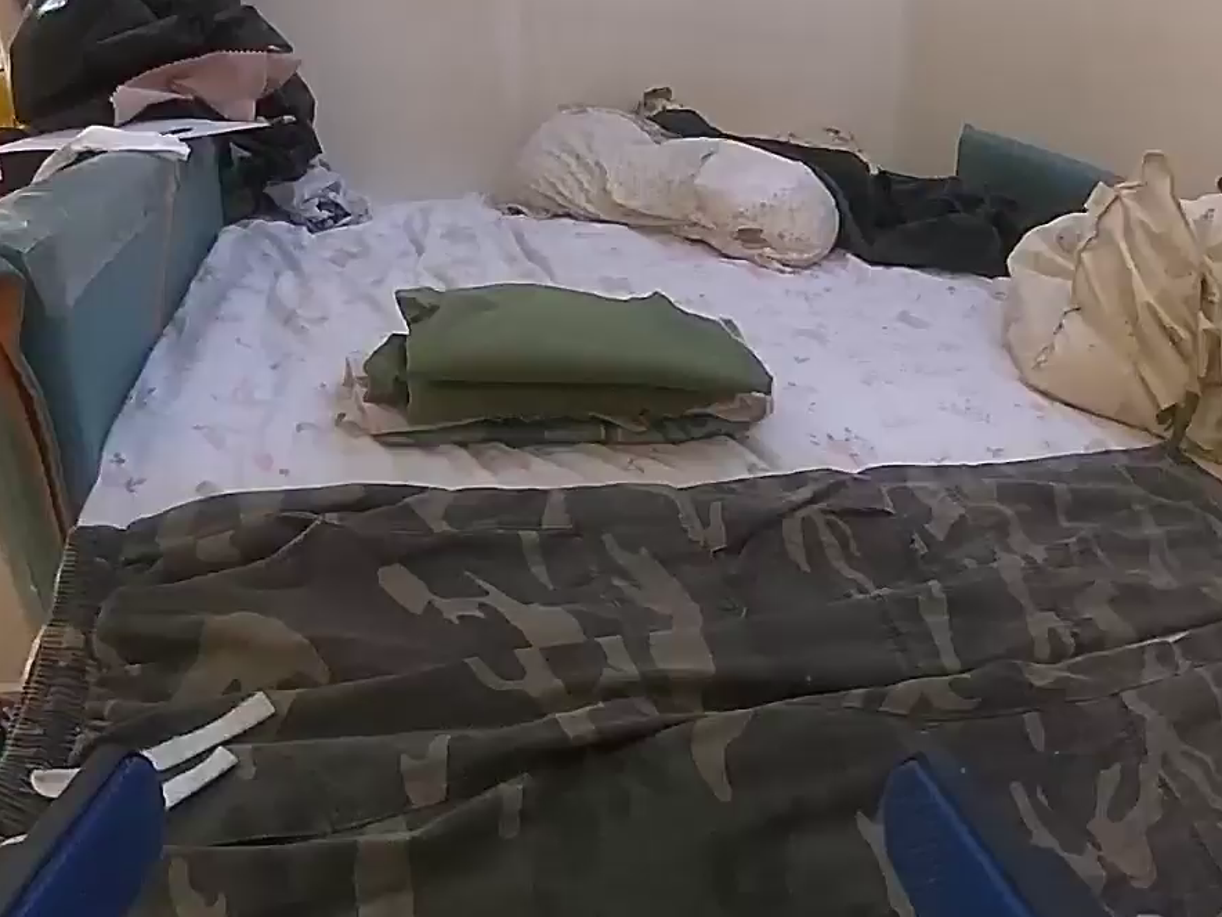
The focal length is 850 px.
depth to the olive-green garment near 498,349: 0.589 m.
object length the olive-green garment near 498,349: 0.288 m.
